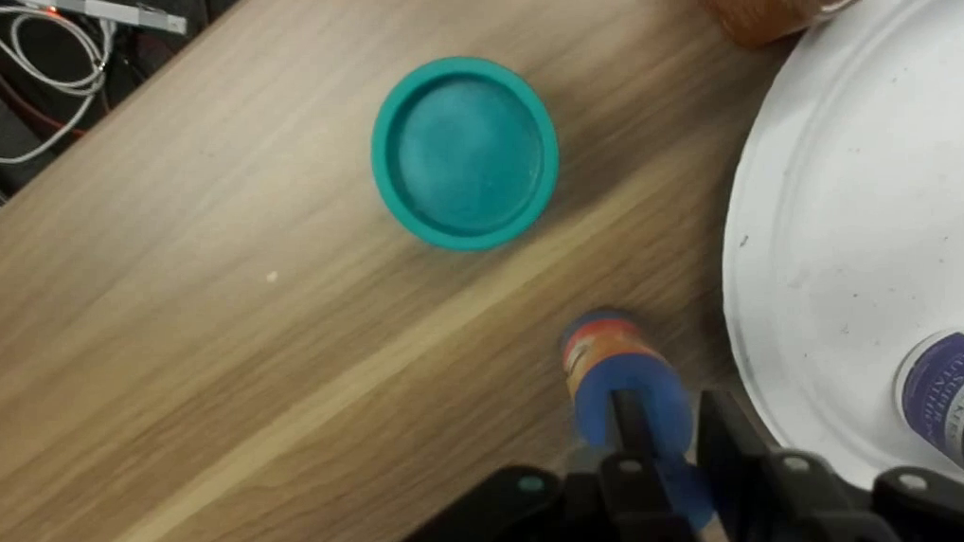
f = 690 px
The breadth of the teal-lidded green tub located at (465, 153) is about 2.0 in.
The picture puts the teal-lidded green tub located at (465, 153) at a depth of 7.6 in.
